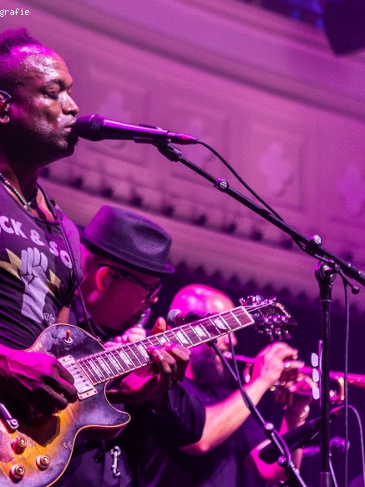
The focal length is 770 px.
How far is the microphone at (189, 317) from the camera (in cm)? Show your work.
Opposite edges: (169, 325), (211, 314)
Actual size parallel to the image plane ≈ 18.9 cm
Size in pixels = sqrt((211 - 169)^2 + (325 - 314)^2) = 43 px
Depth = focal length * actual size / size in pixels = 770 * 18.9 / 43 = 338.4 cm
